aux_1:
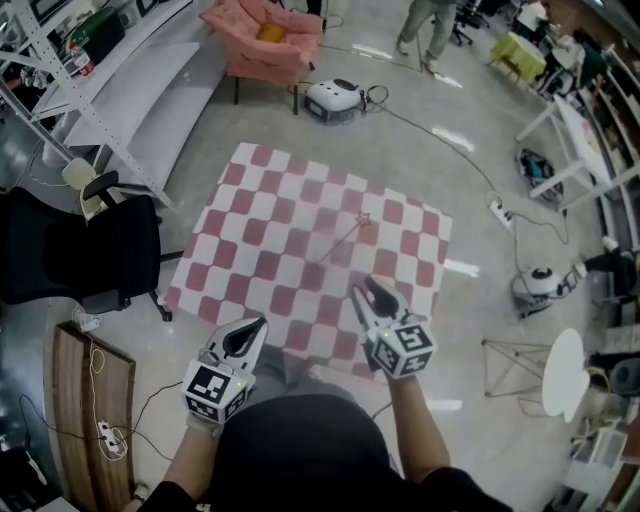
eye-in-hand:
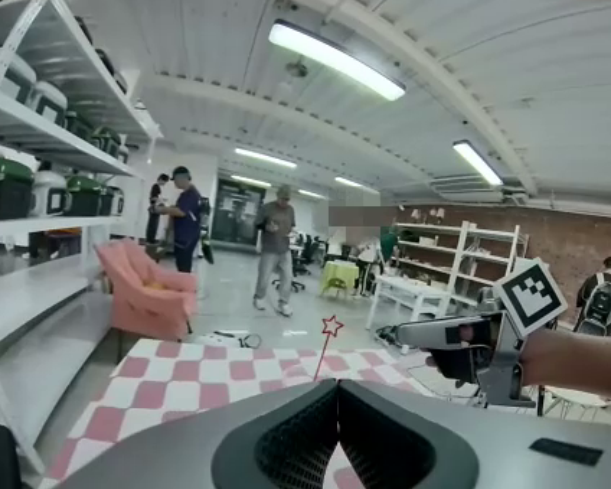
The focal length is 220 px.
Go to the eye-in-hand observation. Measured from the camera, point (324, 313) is 3.2 m away.
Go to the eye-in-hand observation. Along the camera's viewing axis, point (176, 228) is 2.5 m out.
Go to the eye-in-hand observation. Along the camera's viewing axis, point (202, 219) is 2.7 m out.
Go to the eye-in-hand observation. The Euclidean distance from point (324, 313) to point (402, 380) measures 2.8 m.
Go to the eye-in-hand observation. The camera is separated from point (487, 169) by 2.2 m.
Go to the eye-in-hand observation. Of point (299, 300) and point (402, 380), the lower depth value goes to point (402, 380).
